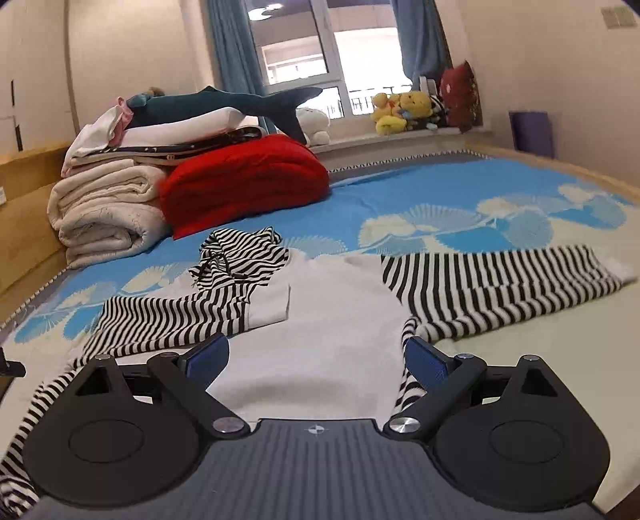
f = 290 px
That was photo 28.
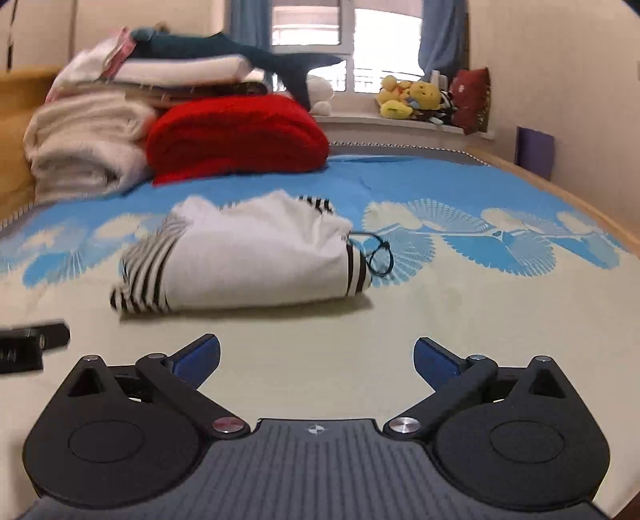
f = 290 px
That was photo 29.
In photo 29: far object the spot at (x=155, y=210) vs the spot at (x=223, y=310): spot at (x=155, y=210)
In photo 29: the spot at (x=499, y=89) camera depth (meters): 1.215
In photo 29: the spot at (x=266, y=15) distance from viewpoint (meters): 1.467
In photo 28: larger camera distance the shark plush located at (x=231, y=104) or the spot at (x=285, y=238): shark plush located at (x=231, y=104)
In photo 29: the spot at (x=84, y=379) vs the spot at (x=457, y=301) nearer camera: spot at (x=84, y=379)
